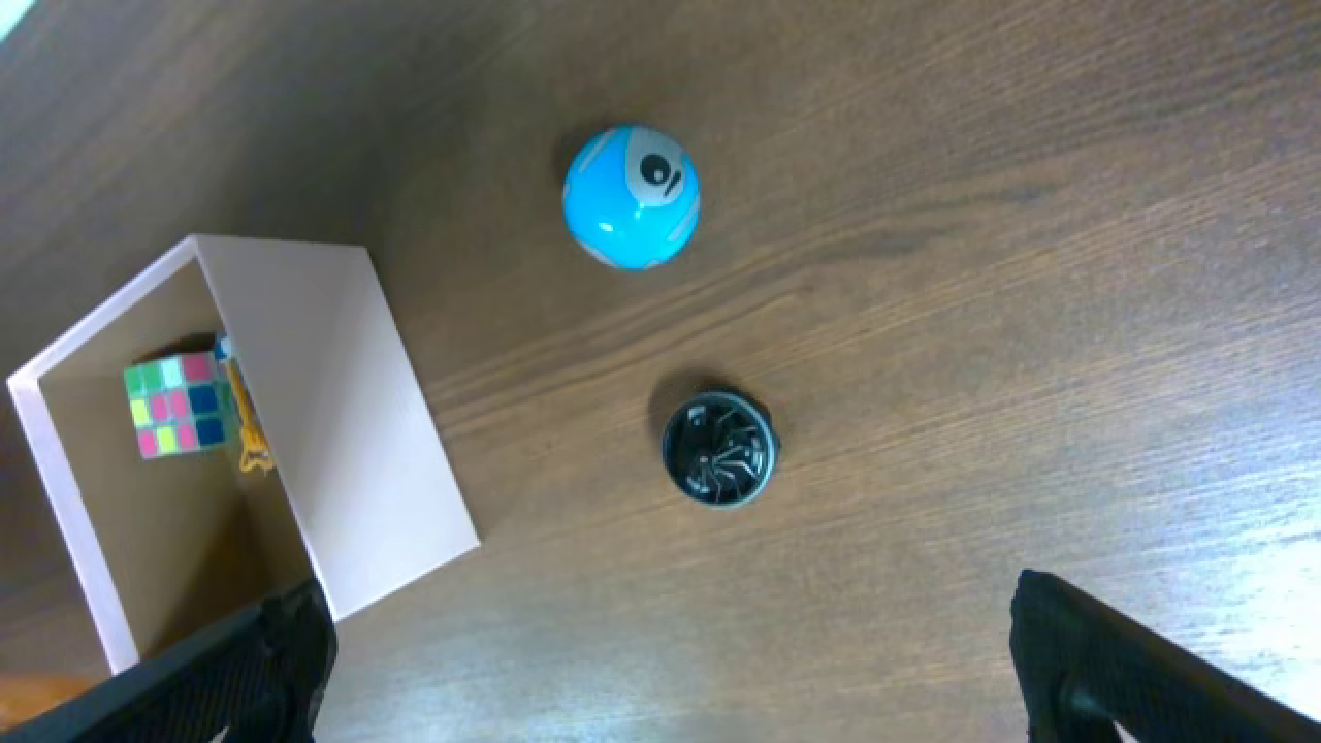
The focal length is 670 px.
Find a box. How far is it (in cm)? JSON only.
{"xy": [195, 535], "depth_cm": 42.5}
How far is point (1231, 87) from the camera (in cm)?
23.5
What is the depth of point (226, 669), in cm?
7.5
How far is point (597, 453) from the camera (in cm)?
35.1
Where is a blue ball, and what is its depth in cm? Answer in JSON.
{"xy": [630, 199], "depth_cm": 26.9}
